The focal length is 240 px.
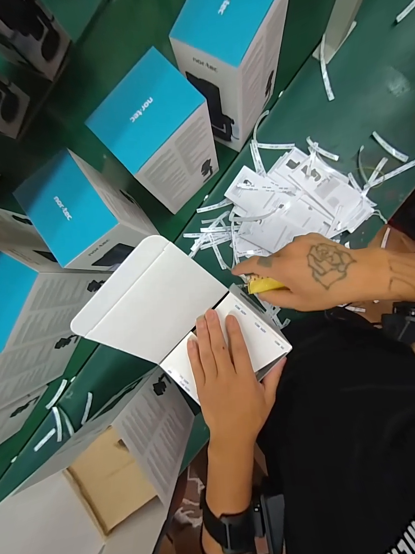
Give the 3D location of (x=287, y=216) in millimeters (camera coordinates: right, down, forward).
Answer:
(172, -129, 514)

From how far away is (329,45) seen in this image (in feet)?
1.663

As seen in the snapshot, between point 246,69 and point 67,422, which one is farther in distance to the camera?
point 67,422

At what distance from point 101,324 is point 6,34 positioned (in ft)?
2.146

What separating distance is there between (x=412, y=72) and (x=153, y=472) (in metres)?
0.903

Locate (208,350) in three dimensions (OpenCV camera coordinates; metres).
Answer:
(0.002, 0.094, 0.310)

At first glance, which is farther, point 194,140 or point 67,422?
point 67,422

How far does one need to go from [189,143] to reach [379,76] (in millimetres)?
473

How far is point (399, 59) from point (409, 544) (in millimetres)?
781

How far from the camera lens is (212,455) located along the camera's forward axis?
0.295 meters

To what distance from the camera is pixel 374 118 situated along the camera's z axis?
0.518 metres

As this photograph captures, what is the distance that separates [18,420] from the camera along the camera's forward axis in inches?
23.61

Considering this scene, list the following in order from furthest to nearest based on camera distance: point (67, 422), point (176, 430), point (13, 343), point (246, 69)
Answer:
point (67, 422), point (176, 430), point (13, 343), point (246, 69)

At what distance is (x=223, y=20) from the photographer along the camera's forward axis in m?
0.331

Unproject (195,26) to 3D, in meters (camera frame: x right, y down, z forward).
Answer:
(-0.017, -0.346, 0.334)

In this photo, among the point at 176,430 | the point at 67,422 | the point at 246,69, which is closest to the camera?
the point at 246,69

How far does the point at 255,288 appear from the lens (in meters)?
0.305

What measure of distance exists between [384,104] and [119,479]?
2.912 ft

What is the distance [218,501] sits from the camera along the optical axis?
0.276m

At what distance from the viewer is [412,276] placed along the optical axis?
231 mm

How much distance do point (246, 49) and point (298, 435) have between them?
19.10 inches

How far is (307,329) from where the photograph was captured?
1.546 ft
